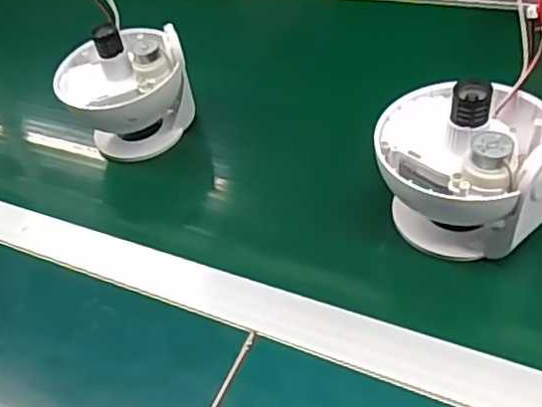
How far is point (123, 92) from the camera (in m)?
0.536
